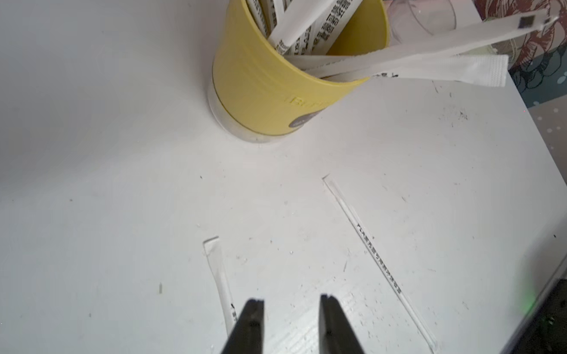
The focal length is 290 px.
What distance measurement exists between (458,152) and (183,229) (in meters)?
0.41

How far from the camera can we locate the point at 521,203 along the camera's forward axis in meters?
0.48

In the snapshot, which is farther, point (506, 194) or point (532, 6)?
point (532, 6)

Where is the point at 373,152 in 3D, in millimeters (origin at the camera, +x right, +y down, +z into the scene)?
(119, -32, 377)

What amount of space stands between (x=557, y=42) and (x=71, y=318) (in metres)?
0.81

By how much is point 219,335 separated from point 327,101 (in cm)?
21.6

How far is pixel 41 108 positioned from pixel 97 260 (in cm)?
13.1

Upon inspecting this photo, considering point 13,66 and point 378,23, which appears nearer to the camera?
point 378,23

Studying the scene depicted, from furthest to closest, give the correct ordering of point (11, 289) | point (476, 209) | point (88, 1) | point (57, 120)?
1. point (476, 209)
2. point (88, 1)
3. point (57, 120)
4. point (11, 289)

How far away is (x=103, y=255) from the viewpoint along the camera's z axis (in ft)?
0.83

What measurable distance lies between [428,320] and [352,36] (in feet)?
1.06

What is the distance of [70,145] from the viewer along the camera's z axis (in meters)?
0.26

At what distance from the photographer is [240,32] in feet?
0.57

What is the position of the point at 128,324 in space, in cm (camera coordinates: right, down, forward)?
(-12.5, 11.1, 25.3)

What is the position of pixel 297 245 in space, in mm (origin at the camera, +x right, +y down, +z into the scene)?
(15, 67, 317)

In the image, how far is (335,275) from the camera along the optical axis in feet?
1.08

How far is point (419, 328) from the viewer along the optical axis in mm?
357

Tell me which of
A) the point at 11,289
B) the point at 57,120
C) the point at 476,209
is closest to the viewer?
the point at 11,289

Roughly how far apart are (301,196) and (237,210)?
74 millimetres

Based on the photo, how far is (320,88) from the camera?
18.1 cm

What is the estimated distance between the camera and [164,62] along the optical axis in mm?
295

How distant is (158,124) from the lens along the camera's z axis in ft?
0.93

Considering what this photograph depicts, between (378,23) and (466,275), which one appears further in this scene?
(466,275)
